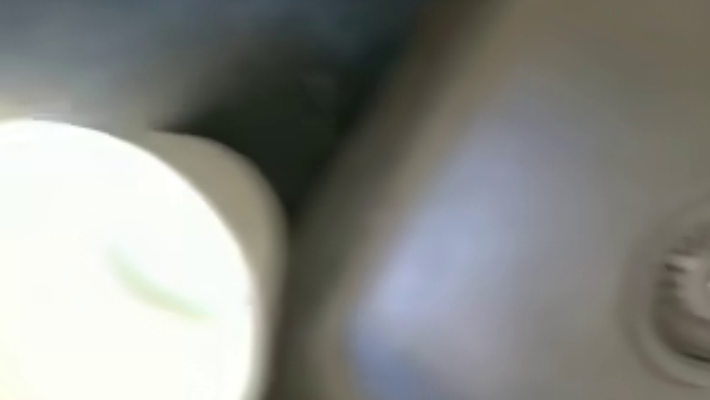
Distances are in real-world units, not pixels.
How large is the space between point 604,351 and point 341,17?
0.122 meters

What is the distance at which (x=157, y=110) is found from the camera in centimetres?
22.4

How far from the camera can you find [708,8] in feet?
0.692

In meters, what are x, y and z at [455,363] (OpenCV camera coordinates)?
(0.030, 0.049, 0.231)

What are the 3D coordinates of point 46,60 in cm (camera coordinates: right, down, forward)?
(-8.8, -3.9, 22.3)

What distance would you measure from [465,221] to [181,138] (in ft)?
0.271

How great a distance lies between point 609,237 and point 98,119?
5.92 inches

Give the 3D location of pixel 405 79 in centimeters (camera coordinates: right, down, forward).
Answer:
(1.4, -3.3, 21.8)

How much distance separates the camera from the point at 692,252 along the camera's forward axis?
0.726 ft

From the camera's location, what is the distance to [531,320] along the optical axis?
0.745ft

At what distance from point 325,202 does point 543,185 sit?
6.2 cm

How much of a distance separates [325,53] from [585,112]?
0.073 metres

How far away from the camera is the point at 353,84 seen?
219 millimetres

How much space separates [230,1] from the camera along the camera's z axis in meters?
0.217

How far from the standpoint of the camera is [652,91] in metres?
0.215

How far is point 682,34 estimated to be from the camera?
21.2cm

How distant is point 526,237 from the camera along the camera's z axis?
0.223 m

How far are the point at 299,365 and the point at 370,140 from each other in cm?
7.1
